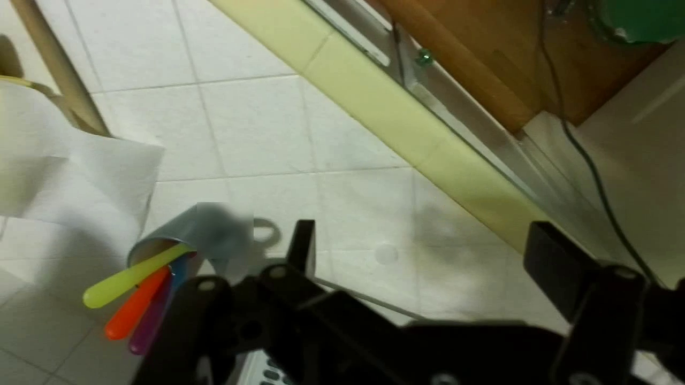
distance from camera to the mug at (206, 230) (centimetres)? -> 42.4
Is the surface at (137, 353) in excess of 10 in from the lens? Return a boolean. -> True
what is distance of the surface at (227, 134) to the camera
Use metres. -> 0.433
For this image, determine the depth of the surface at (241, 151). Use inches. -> 17.3
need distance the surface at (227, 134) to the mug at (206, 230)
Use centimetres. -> 10.8
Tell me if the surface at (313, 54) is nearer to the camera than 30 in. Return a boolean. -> True
